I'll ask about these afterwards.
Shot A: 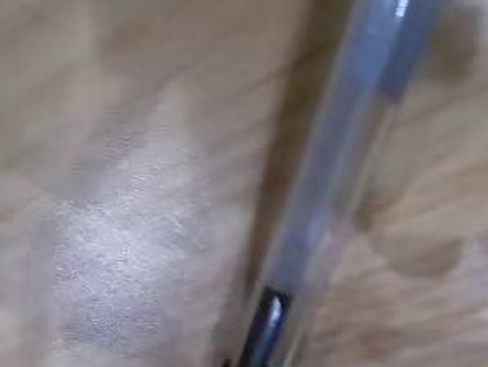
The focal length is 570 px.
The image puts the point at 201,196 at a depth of 170mm.
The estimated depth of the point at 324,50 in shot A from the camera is 149mm.
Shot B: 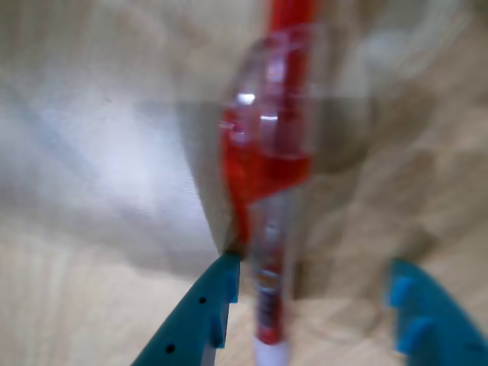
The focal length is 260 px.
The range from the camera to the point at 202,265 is 147mm.
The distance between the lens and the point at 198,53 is 102mm.
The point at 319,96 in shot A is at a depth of 154mm.
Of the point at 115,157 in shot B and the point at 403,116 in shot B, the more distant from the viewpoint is the point at 115,157 in shot B.
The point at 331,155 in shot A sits 153mm from the camera.
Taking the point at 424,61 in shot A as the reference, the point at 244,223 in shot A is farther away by 27mm.
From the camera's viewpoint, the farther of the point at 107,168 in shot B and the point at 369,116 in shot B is the point at 107,168 in shot B.
